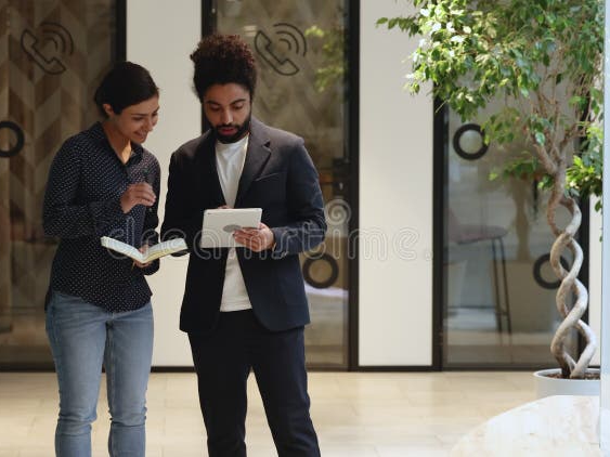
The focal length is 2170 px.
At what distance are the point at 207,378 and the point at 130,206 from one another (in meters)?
0.55

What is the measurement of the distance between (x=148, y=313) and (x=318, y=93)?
7.78 meters

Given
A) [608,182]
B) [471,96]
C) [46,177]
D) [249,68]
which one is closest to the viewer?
[608,182]

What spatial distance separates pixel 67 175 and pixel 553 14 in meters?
4.13

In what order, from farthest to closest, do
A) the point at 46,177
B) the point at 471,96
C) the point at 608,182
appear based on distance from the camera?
the point at 46,177 → the point at 471,96 → the point at 608,182

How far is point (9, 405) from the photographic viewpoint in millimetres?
11889

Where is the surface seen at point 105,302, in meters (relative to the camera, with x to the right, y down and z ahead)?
(-0.57, 0.21, 6.23)

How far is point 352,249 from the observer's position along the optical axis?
14234 mm

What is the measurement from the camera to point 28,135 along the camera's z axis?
1390cm

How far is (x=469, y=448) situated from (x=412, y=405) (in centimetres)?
658

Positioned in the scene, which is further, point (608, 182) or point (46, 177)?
point (46, 177)

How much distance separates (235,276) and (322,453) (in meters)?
3.74

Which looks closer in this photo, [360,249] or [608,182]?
[608,182]

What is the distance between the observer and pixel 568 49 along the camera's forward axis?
1030 centimetres

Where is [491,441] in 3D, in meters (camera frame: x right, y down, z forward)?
(0.48, 0.54, 5.55)

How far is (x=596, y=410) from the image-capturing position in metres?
5.99

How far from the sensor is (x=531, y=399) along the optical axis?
1250 cm

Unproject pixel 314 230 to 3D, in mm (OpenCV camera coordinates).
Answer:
(27, 5, 6111)

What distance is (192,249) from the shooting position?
610 centimetres

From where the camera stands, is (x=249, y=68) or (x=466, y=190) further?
(x=466, y=190)

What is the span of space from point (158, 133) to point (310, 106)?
1.03 meters

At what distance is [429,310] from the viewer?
14.3 metres

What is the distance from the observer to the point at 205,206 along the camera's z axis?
6152 mm
